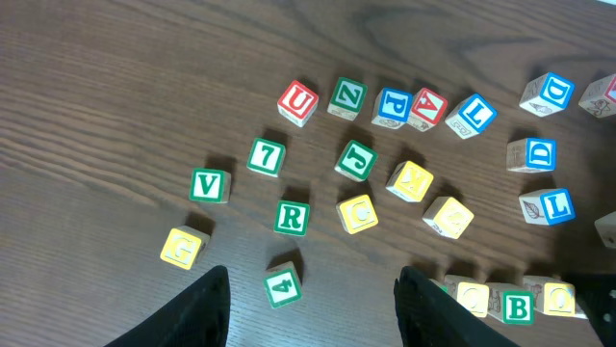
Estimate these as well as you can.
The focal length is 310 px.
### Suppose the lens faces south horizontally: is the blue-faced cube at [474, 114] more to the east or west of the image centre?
West.

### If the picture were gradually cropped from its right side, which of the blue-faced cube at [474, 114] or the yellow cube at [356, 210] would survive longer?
The yellow cube.

